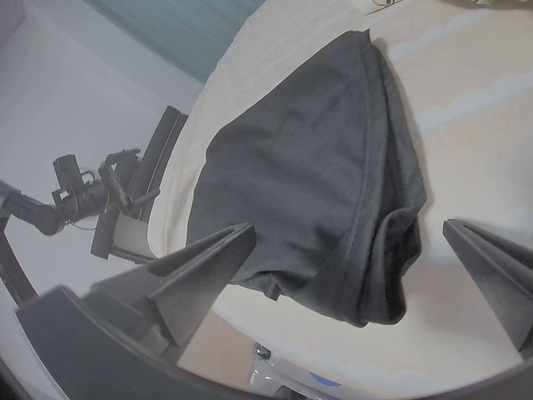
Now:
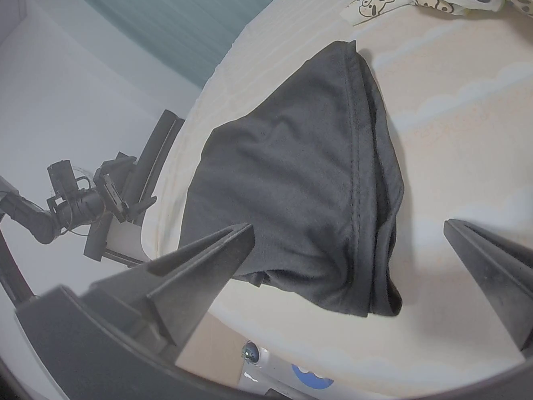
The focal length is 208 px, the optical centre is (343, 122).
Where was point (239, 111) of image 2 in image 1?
[244, 106]
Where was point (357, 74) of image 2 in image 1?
[373, 64]
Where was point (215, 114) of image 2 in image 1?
[219, 110]
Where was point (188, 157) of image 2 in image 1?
[192, 155]
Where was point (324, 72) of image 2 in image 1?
[336, 64]
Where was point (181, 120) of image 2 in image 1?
[185, 116]
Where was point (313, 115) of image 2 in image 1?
[329, 111]
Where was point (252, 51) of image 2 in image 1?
[255, 44]
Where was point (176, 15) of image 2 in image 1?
[176, 11]
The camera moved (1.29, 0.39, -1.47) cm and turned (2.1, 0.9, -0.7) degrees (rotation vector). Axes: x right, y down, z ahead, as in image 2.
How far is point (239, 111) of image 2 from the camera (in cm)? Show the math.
Match in image 1: (244, 106)
Lens distortion: too large to triangulate
Depth ≈ 37.3 cm
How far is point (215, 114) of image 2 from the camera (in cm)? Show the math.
Match in image 1: (219, 110)
Lens distortion: too large to triangulate
Depth ≈ 48.6 cm
